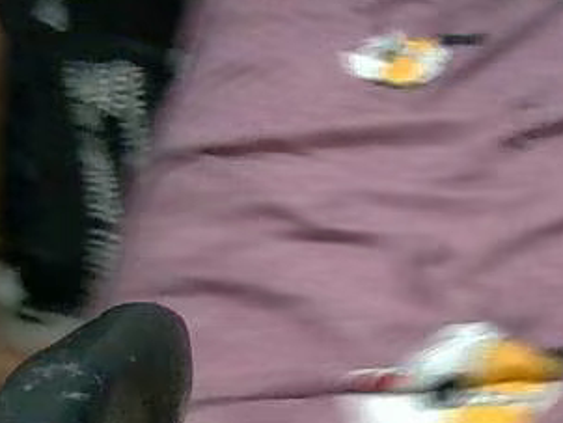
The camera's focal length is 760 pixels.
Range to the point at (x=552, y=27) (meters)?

0.766 meters.

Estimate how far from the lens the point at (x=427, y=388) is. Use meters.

0.323 meters.

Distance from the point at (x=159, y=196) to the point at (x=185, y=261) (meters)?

0.109 meters.

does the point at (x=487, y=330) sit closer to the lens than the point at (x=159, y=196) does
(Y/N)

Y.

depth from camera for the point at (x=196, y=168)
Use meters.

0.564 meters.

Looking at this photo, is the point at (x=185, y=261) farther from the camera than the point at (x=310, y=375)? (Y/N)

Y.

